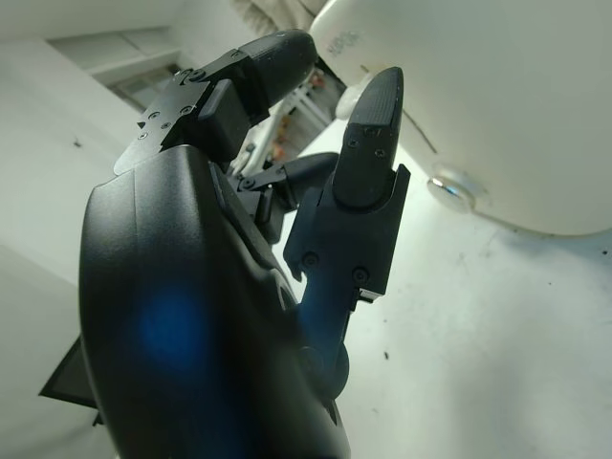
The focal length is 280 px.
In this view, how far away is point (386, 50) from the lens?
114 mm

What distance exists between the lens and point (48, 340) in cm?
123.5

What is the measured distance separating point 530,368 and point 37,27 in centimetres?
289.5

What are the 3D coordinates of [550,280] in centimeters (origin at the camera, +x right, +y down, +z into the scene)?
(12.4, 2.9, 13.8)

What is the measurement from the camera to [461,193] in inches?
5.97

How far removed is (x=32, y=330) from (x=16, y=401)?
0.278 metres

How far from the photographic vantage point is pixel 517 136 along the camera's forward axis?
4.24 inches

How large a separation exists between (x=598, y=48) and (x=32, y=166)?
2097 mm

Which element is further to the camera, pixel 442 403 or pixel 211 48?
pixel 211 48

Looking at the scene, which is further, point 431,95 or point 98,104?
point 98,104

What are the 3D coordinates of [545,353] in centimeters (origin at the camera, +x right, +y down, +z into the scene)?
(10.9, 5.8, 12.3)

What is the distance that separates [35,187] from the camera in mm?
1468

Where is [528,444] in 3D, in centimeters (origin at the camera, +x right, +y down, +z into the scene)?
(9.1, 8.8, 10.9)

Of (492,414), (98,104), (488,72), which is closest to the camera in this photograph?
(488,72)

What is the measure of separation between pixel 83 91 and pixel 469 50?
8.219 feet

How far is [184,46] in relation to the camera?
116.16 inches

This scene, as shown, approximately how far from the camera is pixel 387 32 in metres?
0.106

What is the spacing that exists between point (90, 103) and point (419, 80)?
2424 mm

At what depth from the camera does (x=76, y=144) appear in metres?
1.718

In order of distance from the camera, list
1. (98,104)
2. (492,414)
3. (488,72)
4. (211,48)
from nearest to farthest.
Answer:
(488,72) < (492,414) < (98,104) < (211,48)

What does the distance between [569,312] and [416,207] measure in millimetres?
133

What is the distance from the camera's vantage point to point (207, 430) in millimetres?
45
